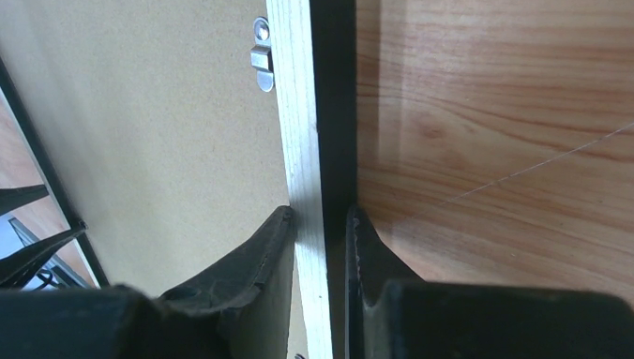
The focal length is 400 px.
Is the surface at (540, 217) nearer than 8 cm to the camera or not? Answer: No.
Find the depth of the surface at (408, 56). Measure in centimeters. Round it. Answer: 11 cm.
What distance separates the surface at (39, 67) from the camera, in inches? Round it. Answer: 11 in.
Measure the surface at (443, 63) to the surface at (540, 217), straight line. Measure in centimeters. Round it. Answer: 5 cm.
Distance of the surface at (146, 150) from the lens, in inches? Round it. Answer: 9 in.
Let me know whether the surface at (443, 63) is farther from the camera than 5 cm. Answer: Yes.
